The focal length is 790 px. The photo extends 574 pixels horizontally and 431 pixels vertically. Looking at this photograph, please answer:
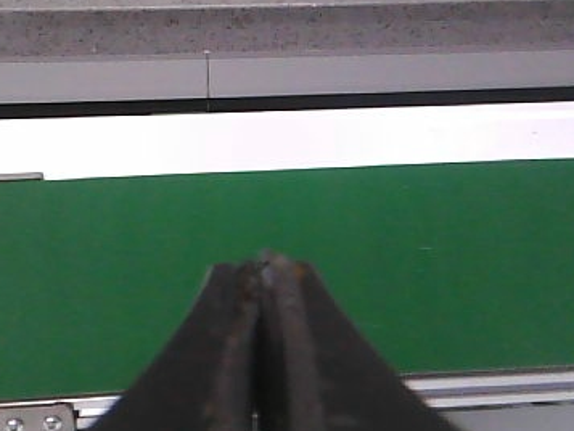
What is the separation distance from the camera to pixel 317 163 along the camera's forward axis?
0.577 metres

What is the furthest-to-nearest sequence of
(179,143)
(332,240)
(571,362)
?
(179,143) → (332,240) → (571,362)

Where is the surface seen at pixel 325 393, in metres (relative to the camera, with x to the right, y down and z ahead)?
(0.004, 0.018, 0.081)

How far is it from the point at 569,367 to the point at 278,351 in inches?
11.48

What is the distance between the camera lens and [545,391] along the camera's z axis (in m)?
0.363

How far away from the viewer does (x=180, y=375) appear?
8.5 centimetres

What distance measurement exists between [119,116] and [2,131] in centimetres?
9.0

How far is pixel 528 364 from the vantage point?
0.358m

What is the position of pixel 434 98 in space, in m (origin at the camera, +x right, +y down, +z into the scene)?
(0.121, -0.095, 0.643)

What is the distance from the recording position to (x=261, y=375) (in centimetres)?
10.8

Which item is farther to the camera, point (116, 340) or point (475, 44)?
point (475, 44)

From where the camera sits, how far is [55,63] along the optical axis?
1.922 ft

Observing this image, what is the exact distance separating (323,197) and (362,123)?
0.191m

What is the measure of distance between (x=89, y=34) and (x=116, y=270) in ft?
0.800

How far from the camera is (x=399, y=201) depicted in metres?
0.439

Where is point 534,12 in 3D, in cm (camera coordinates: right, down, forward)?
(18.4, -15.1, 58.4)

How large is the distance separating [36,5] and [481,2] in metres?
0.326

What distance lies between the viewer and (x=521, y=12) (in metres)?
0.583

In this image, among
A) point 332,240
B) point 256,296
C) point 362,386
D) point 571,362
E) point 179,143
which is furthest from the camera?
point 179,143

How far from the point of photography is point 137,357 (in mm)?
355

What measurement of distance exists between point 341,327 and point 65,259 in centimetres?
32.6

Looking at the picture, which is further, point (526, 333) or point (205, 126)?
point (205, 126)

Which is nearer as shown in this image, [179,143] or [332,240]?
[332,240]
